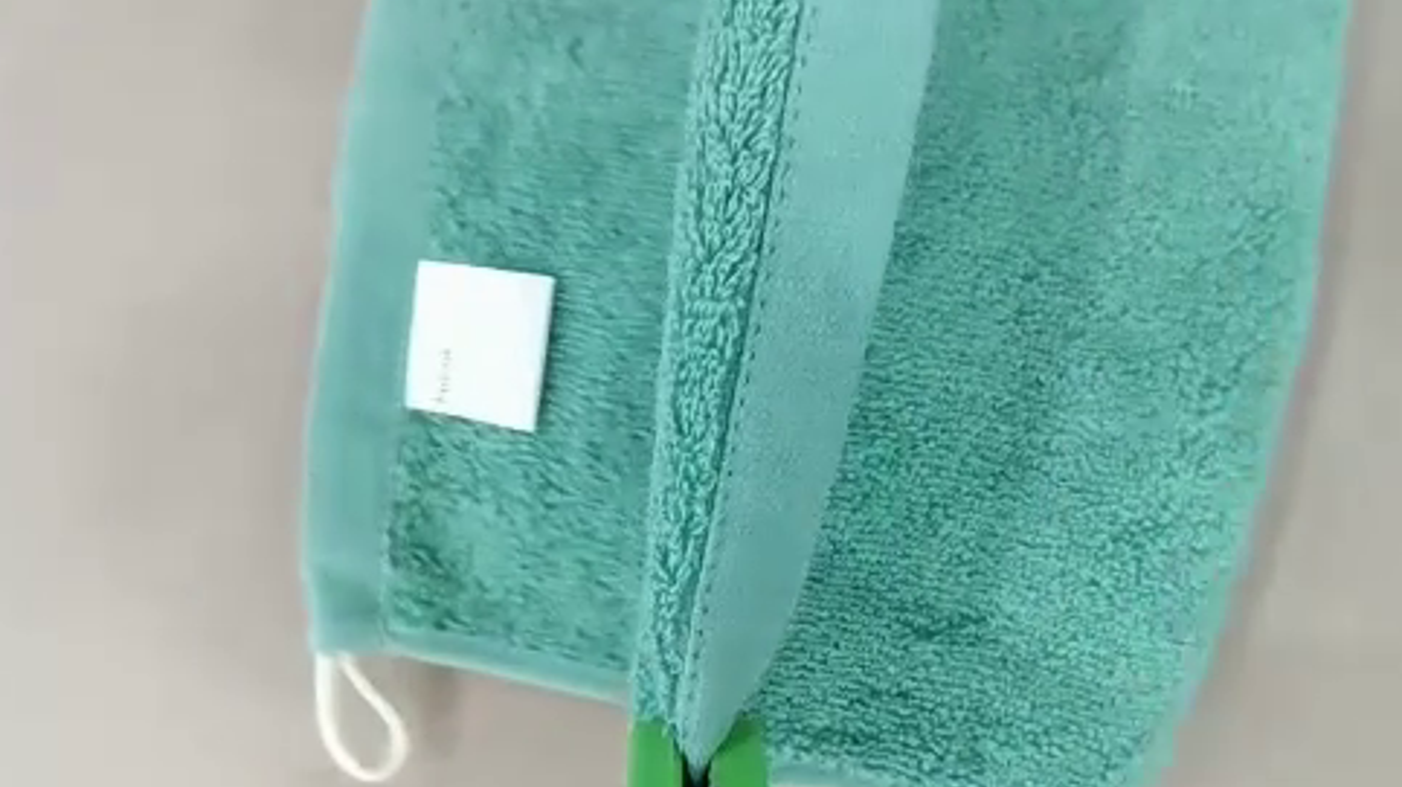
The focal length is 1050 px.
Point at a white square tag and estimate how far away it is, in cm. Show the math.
Position in the image: (486, 341)
Endpoints: (469, 419), (486, 270)
Size in pixels = sqrt((486 - 469)**2 + (419 - 270)**2) = 150 px
Physical size ~ 3.0 cm
Depth = focal length * physical size / size in pixels = 1050 * 3.0 / 150 = 21.0 cm
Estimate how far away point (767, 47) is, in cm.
14.2
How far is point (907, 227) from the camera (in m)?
0.184
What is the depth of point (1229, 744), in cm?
19.9
